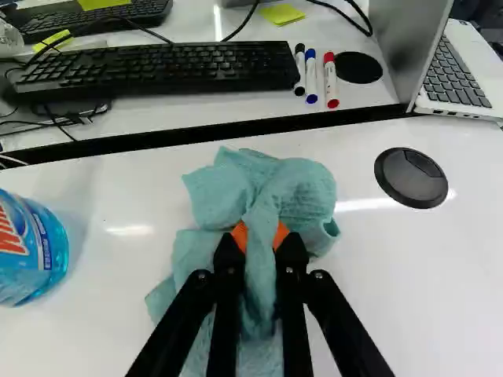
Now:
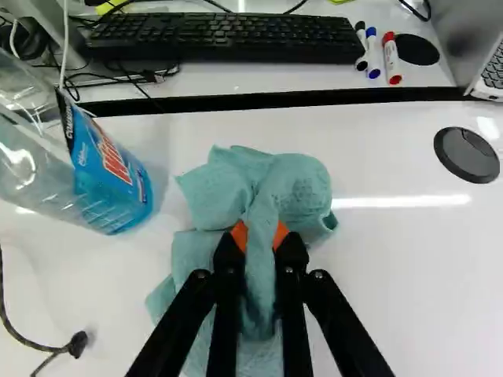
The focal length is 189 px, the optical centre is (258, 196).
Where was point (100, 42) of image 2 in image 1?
[28, 86]
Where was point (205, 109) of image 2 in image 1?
[136, 148]
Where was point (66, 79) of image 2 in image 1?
out of view
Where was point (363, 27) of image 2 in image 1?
[302, 50]
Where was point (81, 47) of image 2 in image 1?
[7, 94]
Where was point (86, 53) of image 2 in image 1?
[12, 99]
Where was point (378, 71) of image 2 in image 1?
[315, 96]
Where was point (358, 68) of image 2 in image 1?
[297, 94]
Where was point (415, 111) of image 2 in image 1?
[356, 135]
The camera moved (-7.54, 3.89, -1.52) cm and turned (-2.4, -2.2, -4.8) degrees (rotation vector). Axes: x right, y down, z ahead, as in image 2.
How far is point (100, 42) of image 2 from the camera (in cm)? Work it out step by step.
Same point in image 1: (28, 86)
Lens distortion: too large to triangulate
Depth ≈ 28.2 cm
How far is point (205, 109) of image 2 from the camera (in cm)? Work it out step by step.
Same point in image 1: (136, 148)
Lens distortion: small
Without the rotation = (136, 148) rotated by (2.4, 2.2, 4.8) degrees = (149, 131)
Parallax in x = 149 - 205 = -56 px
Pixels from centre = 149 - 258 = -109 px
Depth = (focal length × move right - pixels from centre × move ahead) / parallax = (189 × (-7.54) - (-109) × (-1.52)) / (-56) = (-1425.06 - 165.68) / (-56) = -1590.74 / (-56) = 28.4 cm
